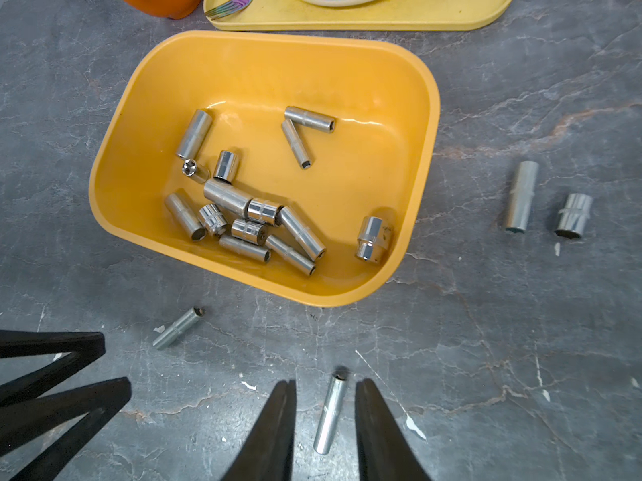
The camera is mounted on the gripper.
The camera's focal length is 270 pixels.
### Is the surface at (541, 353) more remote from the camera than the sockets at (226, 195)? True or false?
false

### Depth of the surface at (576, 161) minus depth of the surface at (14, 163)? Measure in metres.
approximately -0.152 m

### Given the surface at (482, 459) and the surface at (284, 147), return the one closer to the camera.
the surface at (482, 459)

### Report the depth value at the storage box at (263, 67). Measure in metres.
approximately 0.224 m

